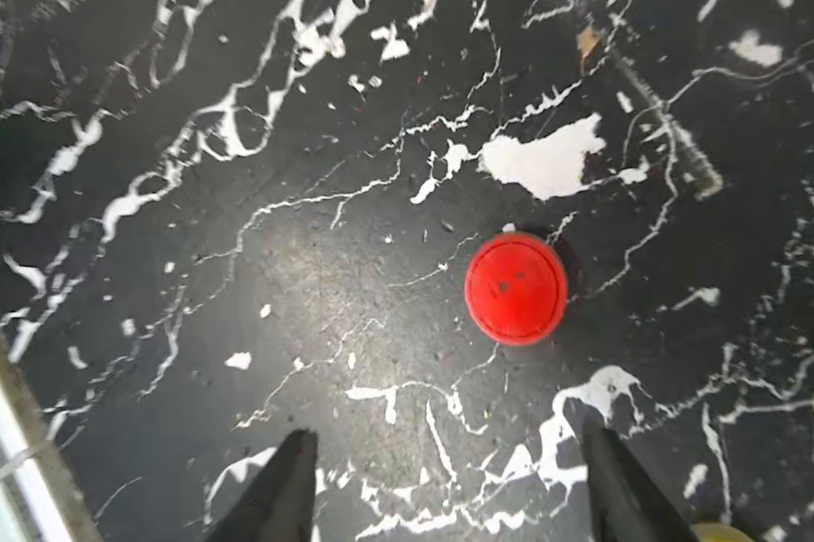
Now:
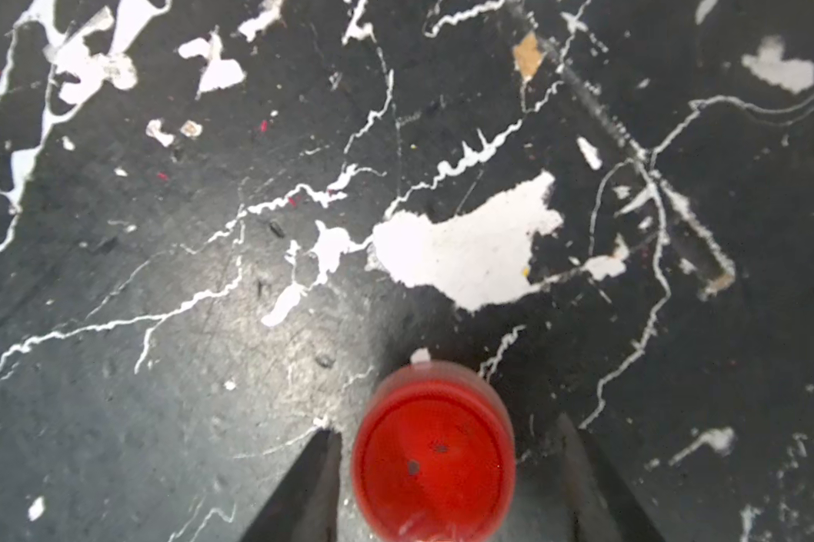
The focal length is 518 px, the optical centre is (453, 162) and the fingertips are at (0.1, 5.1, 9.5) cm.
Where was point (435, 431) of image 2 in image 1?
[516, 270]
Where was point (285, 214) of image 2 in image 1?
[429, 135]
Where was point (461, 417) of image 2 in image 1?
[533, 263]
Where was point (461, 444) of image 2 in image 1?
[532, 280]
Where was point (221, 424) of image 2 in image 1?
[381, 264]
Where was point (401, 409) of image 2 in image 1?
[495, 255]
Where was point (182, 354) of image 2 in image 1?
[361, 218]
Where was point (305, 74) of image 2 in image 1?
[446, 49]
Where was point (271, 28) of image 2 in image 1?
[427, 22]
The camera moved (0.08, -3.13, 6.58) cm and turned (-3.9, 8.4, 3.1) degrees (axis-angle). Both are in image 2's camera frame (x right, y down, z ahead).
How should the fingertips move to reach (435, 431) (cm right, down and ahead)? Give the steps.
Match in image 1: (516, 270)
Lens distortion: small
Without the rotation = (516, 270) rotated by (3.9, -8.4, -3.1) degrees = (444, 231)
Parallax in y = 231 − 431 = -200 px
Pixels from centre = 231 − 162 = 69 px
Depth = (focal length × move down − pixels from centre × move ahead) ÷ parallax = (518 × (-3.13) − 69 × 6.58) ÷ (-200) = (-1621.34 − 454.02) ÷ (-200) = -2075.36 ÷ (-200) = 10.4 cm
Right of the camera ≈ -0.4 cm
Down from the camera ≈ 5.0 cm
Offset = (right, down, depth) − fingertips = (-0.4, 5.0, 10.4) − (0.1, 5.1, 9.5) = (-0.5, -0.1, 0.9) cm
Between the fingers? maybe
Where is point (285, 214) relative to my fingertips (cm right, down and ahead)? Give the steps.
Match in image 1: (429, 135)
Lens distortion: small
Without the rotation = (429, 135) rotated by (3.9, -8.4, -3.1) degrees = (349, 102)
Parallax in y = 102 − 214 = -112 px
Pixels from centre = 102 − 162 = -60 px
Depth = (focal length × move down − pixels from centre × move ahead) ÷ parallax = (518 × (-3.13) − (-60) × 6.58) ÷ (-112) = (-1621.34 − (-394.8)) ÷ (-112) = -1226.54 ÷ (-112) = 11.0 cm
Right of the camera = (x − centre x) × depth ÷ focal length = (285 − 453) × 11.0 ÷ 518 = -3.6 cm
Down from the camera = (y − centre y) × depth ÷ focal length = (214 − 162) × 11.0 ÷ 518 = 1.1 cm
Offset = (right, down, depth) − fingertips = (-3.6, 1.1, 11.0) − (0.1, 5.1, 9.5) = (-3.7, -4.0, 1.5) cm
Between the fingers? no
